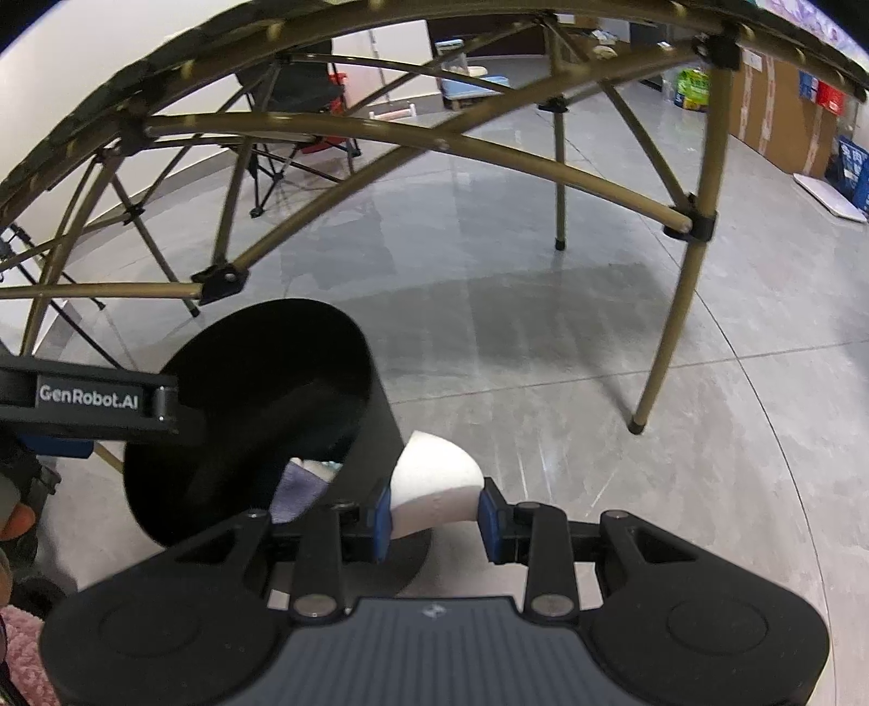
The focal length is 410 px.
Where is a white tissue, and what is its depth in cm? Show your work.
Position in the image: (435, 486)
Edges: (390, 484), (483, 484)
Size in the image = 483 - 390 = 93 px
Physical size: about 3.2 cm
Distance = focal length * physical size / size in the image = 410 * 3.2 / 93 = 14.1 cm
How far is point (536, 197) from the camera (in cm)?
89.2
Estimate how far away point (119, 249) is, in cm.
132.4
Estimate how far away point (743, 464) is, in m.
0.43
